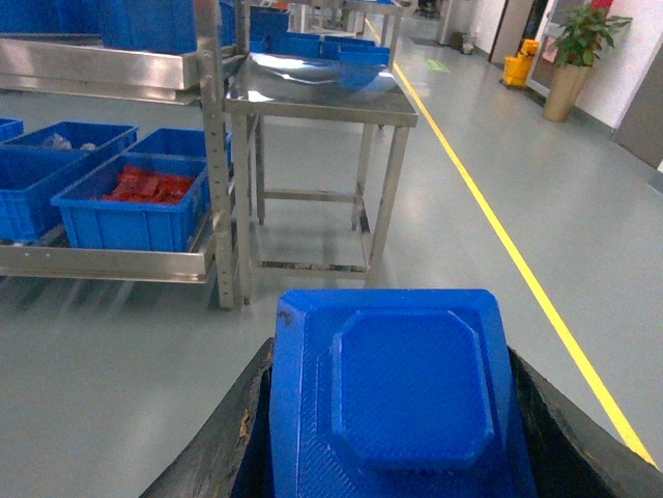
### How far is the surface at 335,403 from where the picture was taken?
0.07 meters

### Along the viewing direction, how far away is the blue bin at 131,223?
1.18 meters

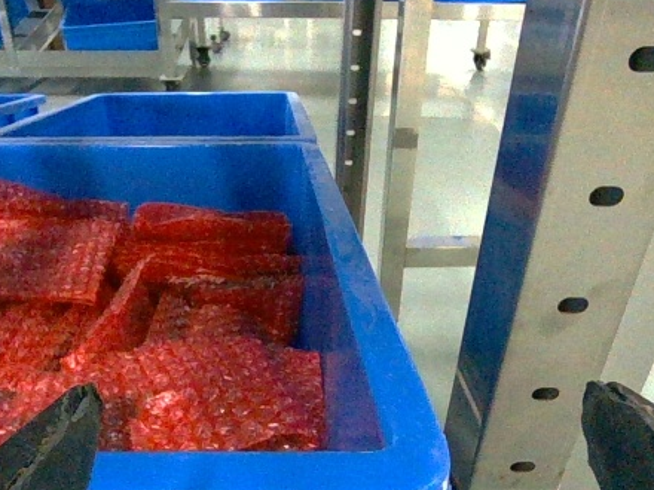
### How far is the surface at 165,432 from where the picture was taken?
0.26 meters

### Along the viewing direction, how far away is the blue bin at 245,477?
0.15 meters

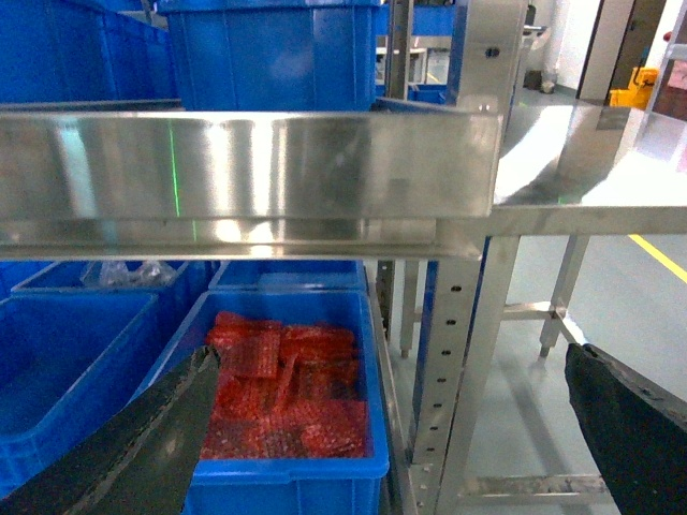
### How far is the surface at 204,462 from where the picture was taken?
0.50 meters

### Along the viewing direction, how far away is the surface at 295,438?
0.63 meters

